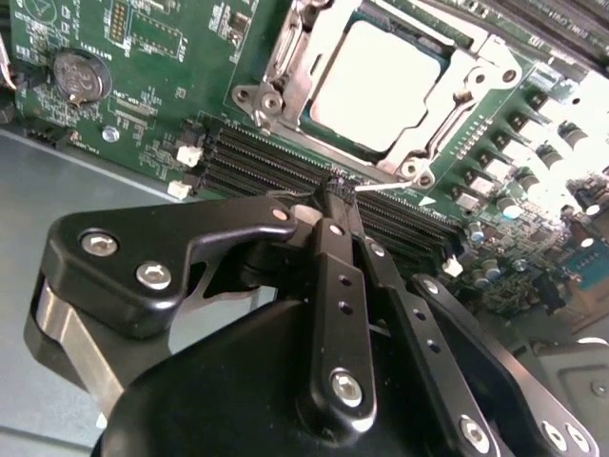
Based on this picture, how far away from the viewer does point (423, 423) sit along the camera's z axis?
0.226 ft

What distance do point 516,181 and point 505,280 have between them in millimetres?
72

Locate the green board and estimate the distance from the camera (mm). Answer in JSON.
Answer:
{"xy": [161, 57], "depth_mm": 156}

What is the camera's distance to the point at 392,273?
0.116m

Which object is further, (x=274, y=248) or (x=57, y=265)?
(x=274, y=248)

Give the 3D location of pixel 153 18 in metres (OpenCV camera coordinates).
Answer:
(-0.059, -0.082, 0.146)

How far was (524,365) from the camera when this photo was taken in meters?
0.195

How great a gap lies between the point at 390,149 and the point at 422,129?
0.016 meters

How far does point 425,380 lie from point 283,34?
5.02 inches

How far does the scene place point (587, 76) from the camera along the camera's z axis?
14.8cm

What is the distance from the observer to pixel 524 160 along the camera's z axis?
172 mm

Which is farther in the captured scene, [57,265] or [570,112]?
[570,112]

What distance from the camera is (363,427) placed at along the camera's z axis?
6.0cm

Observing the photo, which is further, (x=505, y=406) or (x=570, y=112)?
(x=570, y=112)

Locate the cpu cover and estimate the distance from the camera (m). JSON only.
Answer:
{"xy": [287, 52], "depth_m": 0.145}

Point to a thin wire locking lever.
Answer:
(391, 183)

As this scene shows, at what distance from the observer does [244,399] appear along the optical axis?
61mm

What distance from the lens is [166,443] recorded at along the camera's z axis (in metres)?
0.050

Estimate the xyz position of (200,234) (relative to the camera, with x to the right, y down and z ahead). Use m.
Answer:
(-0.024, 0.002, 0.088)

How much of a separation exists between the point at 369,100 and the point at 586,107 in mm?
91
